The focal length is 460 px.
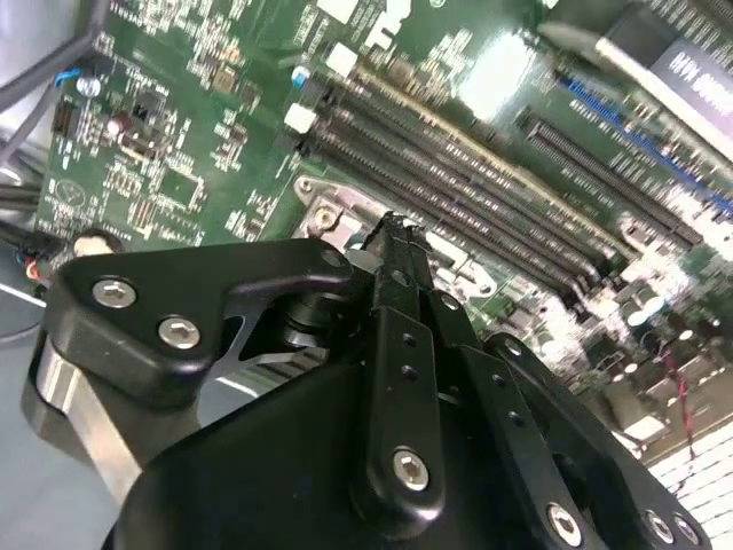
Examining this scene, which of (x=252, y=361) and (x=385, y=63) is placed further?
(x=385, y=63)

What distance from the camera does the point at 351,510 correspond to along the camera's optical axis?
6.1 cm

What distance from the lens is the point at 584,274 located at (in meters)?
0.199

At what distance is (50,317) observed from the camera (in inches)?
2.68

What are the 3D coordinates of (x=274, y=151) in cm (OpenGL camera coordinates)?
(-3.5, 4.8, -17.9)

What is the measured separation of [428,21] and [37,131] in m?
0.168

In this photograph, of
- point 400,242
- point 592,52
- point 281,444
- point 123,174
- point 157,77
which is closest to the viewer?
point 281,444

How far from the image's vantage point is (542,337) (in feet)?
0.729

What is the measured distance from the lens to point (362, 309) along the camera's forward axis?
0.112 m

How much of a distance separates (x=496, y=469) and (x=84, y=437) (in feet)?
0.214

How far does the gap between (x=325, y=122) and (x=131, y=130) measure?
7.3 cm

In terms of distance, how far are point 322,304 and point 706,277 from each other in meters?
0.190

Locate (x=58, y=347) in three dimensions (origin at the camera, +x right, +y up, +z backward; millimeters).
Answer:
(-46, -11, -68)

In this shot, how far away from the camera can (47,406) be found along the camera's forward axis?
7.5 centimetres

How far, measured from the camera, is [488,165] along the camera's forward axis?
6.89 inches

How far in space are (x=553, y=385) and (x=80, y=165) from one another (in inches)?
7.62

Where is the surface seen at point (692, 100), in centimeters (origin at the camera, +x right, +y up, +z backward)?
(7.0, 3.7, -9.6)

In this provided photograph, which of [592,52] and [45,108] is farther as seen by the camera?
[45,108]

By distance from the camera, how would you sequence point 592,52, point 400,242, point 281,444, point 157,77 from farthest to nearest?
1. point 157,77
2. point 400,242
3. point 592,52
4. point 281,444

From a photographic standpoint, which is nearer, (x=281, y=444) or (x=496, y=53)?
(x=281, y=444)

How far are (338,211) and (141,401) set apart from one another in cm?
12.9

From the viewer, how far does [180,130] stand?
0.576ft

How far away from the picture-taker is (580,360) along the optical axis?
234mm
